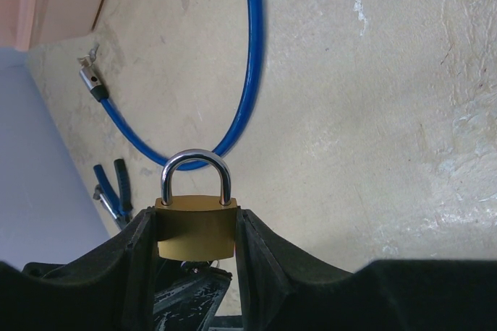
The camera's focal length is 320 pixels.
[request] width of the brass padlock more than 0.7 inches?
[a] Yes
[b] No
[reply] a
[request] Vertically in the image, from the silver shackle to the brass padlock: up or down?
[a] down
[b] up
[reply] a
